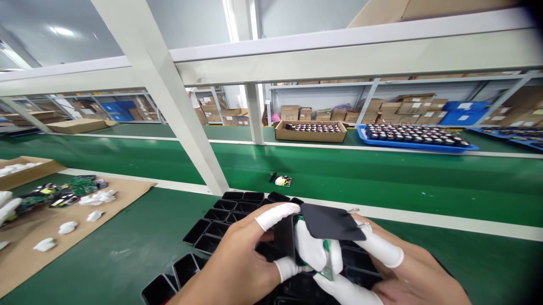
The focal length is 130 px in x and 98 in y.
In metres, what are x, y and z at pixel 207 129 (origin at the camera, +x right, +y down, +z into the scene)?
(-1.066, -0.501, 2.291)

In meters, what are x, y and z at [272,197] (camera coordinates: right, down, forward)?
(0.010, 0.163, 0.356)

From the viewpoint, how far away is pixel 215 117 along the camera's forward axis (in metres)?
3.388

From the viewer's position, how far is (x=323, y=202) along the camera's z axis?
33.1 centimetres

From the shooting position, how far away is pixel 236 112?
10.761ft

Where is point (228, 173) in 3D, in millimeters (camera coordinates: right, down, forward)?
(-171, 122, 554)

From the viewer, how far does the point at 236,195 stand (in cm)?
36.4

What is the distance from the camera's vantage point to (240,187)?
47.0 centimetres

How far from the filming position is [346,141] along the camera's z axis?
2.545ft

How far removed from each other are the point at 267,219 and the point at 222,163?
55.2cm

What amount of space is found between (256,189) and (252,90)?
0.541 m

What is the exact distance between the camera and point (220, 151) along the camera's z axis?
2.474 ft

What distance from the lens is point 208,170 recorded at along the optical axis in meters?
0.341

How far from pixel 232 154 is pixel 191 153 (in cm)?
41.2

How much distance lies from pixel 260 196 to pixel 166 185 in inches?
14.50

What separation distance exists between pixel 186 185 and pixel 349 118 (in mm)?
3422

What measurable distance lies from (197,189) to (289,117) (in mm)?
3007

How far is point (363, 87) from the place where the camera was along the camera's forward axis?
266.5 cm
